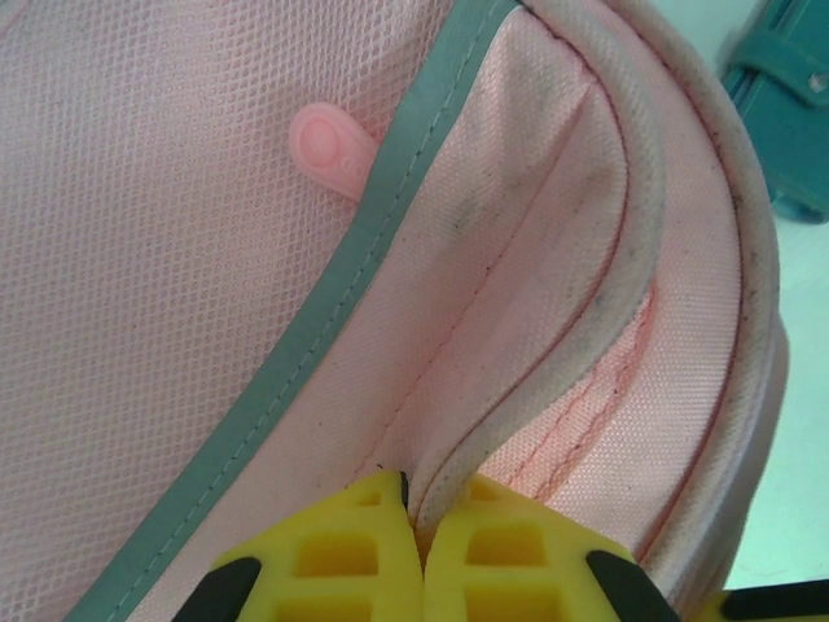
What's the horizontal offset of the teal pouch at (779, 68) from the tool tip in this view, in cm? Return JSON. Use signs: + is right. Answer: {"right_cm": 17.4}
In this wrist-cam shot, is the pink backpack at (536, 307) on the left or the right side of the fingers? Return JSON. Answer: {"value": "right"}
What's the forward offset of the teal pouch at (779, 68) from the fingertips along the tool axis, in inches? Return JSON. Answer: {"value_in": 8.2}
